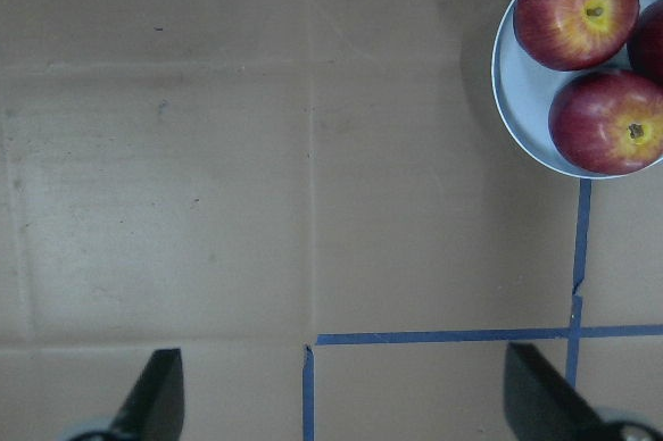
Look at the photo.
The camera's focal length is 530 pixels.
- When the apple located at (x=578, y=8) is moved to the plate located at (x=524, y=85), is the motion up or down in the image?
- down
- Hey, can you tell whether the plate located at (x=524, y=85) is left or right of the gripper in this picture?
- right
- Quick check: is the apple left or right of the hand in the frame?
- right
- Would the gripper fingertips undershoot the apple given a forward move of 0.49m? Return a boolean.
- false
